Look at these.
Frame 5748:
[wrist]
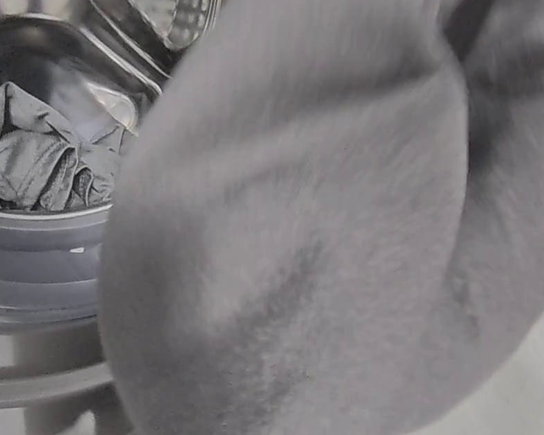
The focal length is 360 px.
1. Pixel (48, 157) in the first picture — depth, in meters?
0.255 meters
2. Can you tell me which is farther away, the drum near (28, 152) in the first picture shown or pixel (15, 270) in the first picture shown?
the drum near (28, 152) in the first picture shown
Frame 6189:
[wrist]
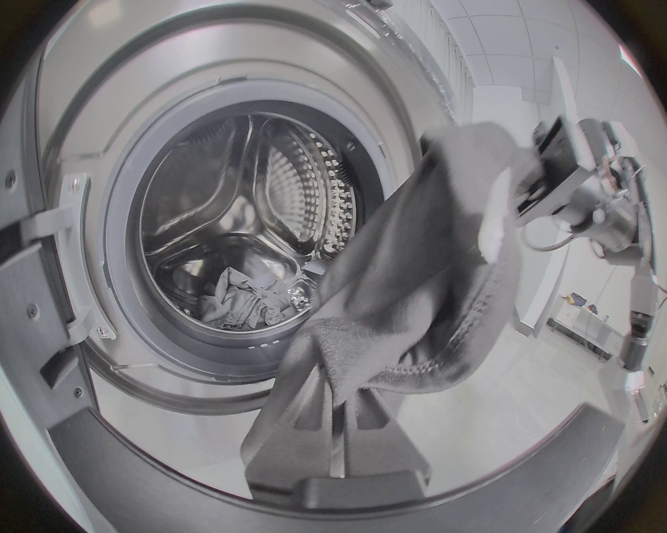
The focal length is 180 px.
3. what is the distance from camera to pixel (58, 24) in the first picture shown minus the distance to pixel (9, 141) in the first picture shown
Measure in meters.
0.064 meters
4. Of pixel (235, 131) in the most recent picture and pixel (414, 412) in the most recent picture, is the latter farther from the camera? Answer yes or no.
yes
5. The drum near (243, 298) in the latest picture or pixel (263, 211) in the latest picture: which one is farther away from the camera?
pixel (263, 211) in the latest picture
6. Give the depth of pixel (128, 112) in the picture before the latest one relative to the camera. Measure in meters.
0.462 meters
